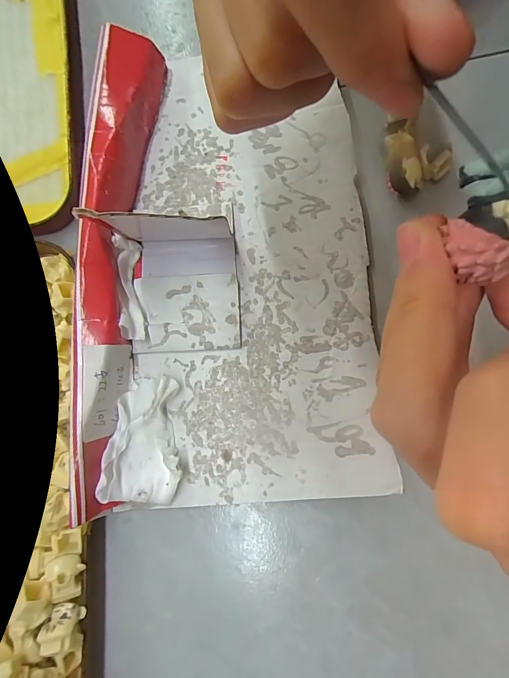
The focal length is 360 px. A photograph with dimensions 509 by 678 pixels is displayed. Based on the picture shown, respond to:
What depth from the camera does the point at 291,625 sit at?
0.499 feet

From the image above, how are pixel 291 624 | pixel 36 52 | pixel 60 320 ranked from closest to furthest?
1. pixel 291 624
2. pixel 60 320
3. pixel 36 52

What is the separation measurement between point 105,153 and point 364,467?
18.4 cm

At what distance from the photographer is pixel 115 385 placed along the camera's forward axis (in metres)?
0.159

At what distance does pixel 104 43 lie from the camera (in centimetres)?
18.2

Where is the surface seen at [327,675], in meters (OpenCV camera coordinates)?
(0.030, 0.138, 0.148)

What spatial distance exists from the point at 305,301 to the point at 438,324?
0.319 ft

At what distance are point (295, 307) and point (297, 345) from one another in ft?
0.061

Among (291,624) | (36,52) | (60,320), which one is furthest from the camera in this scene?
(36,52)

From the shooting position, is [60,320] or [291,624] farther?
[60,320]

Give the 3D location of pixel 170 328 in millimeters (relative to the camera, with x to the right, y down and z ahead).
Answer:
(-40, -5, 172)

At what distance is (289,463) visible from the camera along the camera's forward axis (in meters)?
0.162

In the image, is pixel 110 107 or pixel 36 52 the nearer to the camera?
pixel 110 107

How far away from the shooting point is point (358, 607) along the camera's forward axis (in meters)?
0.151

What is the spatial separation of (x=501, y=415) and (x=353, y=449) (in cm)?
10.2

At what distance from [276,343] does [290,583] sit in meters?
0.105

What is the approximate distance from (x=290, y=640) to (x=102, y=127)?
242mm

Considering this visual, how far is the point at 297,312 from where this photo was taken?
17.6 cm

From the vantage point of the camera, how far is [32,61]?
0.209 metres

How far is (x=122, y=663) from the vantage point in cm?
15.3

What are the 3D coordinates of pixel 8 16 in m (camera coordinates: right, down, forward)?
(-0.148, -0.195, 0.218)

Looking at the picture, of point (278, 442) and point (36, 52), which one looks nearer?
point (278, 442)

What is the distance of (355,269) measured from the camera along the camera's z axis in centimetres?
17.8
